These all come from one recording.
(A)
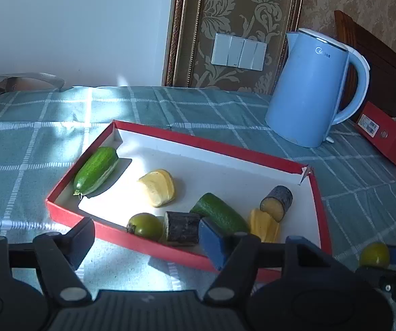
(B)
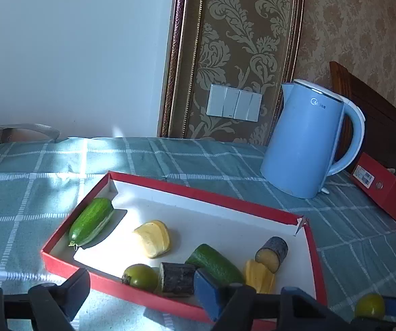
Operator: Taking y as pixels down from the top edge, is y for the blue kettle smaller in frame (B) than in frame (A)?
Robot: no
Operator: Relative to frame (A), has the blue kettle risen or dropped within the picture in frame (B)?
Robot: dropped
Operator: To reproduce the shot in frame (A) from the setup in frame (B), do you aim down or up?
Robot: down
